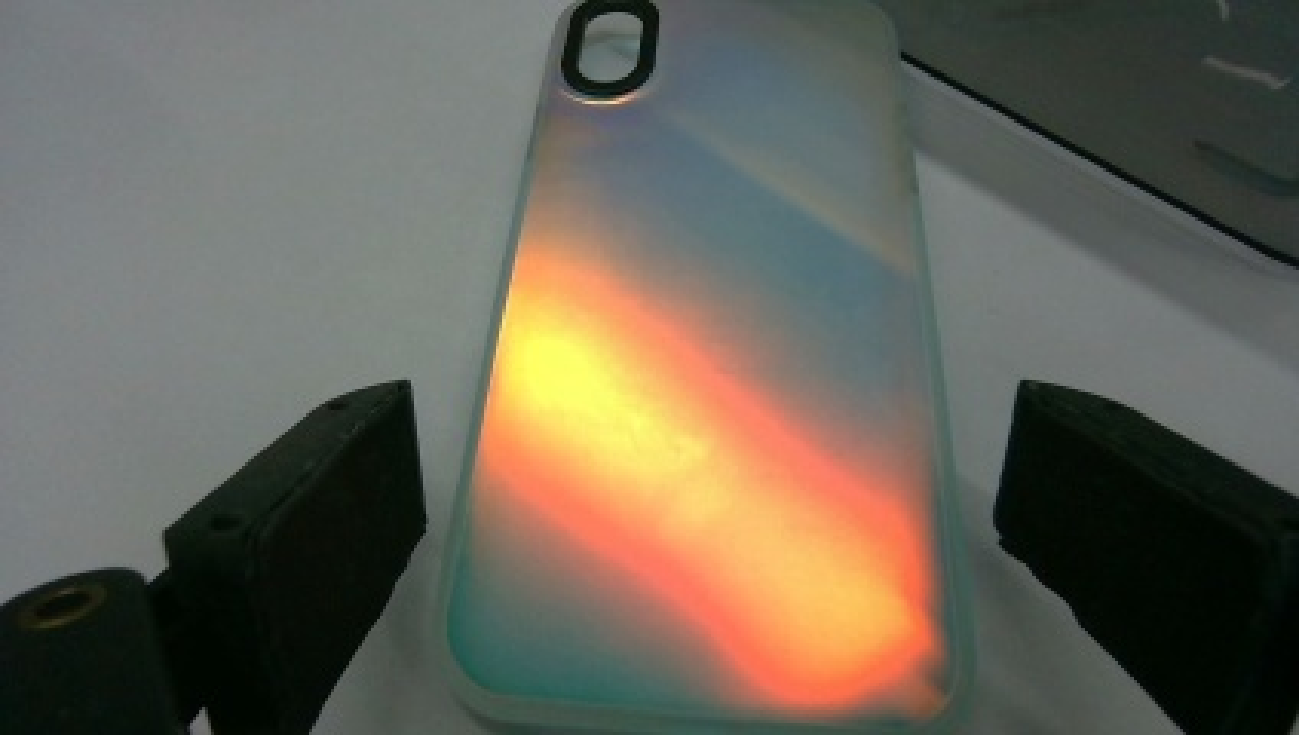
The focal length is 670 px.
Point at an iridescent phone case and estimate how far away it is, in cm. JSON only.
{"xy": [706, 399], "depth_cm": 11.2}
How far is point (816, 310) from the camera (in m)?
0.120
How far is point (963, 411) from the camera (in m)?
0.114
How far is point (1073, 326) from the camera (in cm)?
12.2
